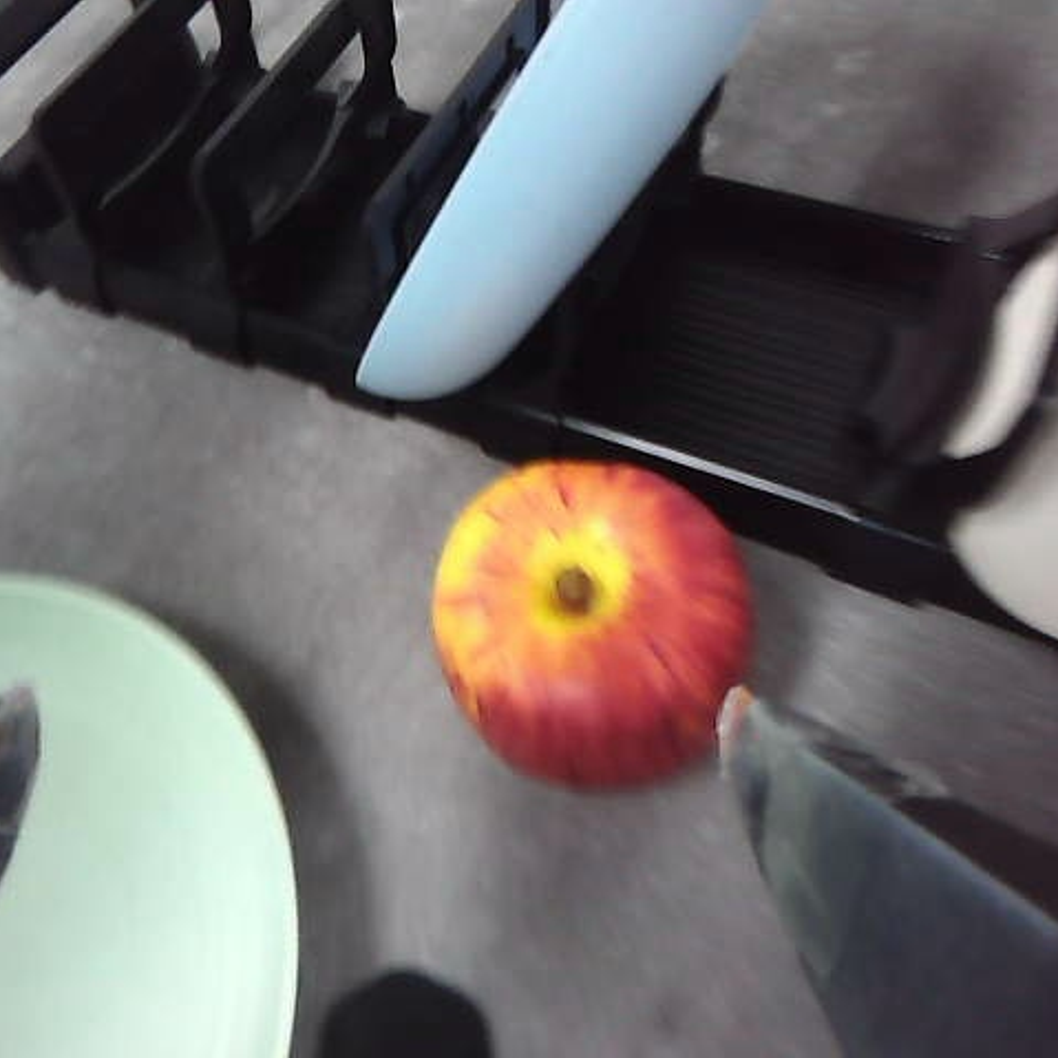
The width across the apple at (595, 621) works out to 6.4 cm.
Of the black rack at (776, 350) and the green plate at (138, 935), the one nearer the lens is the green plate.
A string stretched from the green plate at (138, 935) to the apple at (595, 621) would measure 13.7 cm.
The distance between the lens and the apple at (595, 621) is 19.9 cm.
